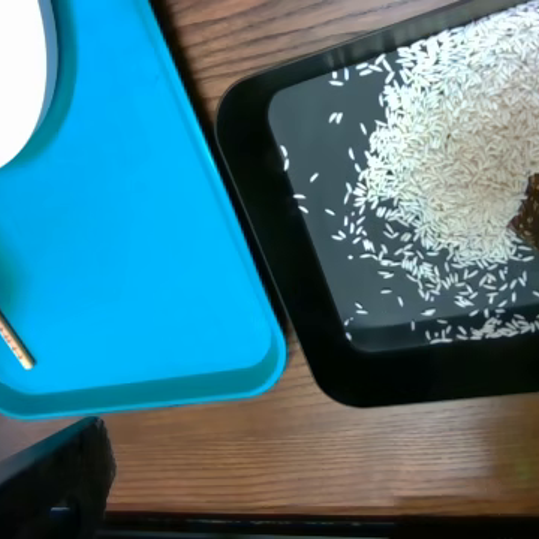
Q: Tell me how much farther the gripper must advance to line up with the black tray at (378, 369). A rough figure will do.
A: Looks like 18 centimeters.
Q: need to line the fingers up with the black tray, which way, left or right?
A: Looks like right.
